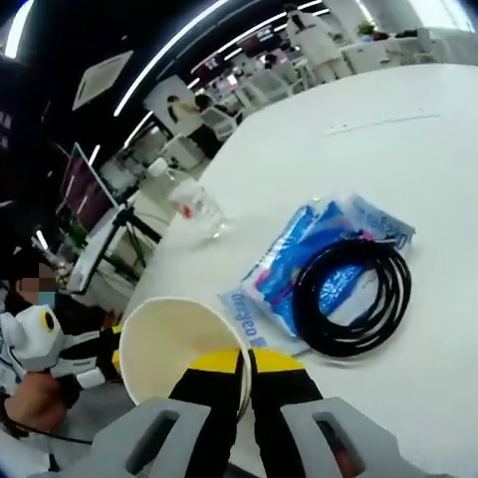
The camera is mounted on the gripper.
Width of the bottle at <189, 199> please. 2.4 inches
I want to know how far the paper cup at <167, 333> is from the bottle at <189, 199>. 10.5 inches
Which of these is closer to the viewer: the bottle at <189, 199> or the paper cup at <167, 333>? the paper cup
